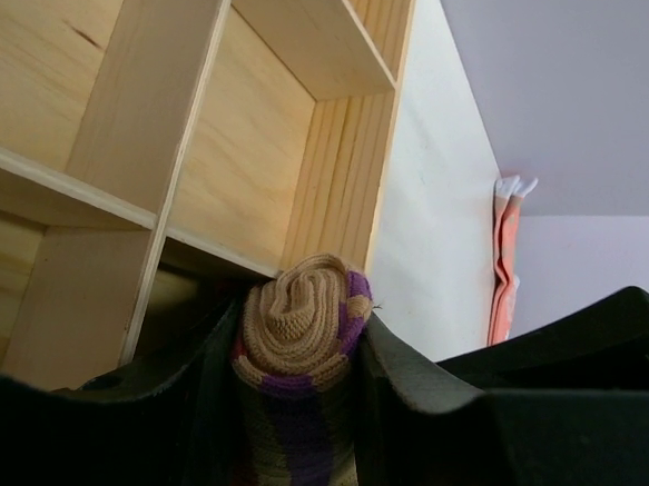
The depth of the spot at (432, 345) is 448 mm.
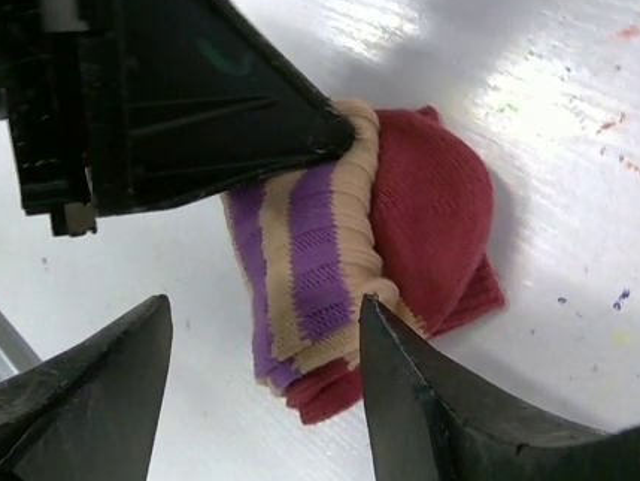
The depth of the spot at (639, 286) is 174 mm.
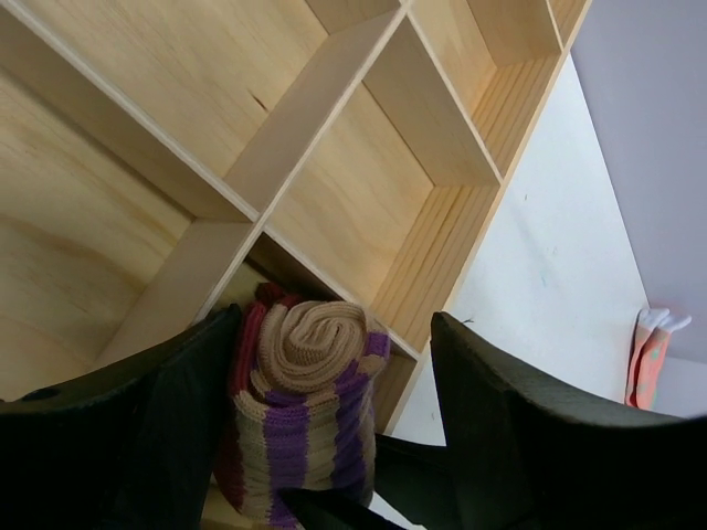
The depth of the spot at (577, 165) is 428 mm.
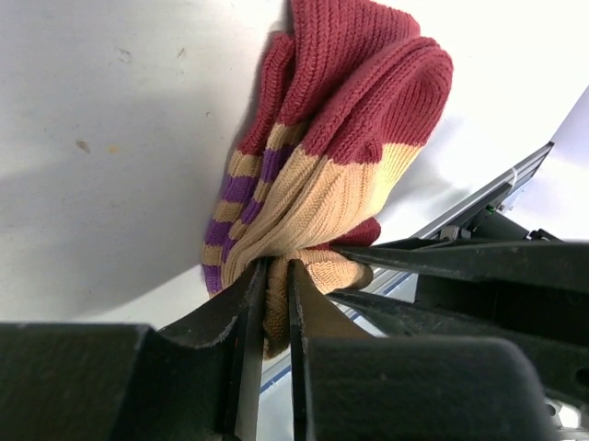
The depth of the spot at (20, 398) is 30 mm.
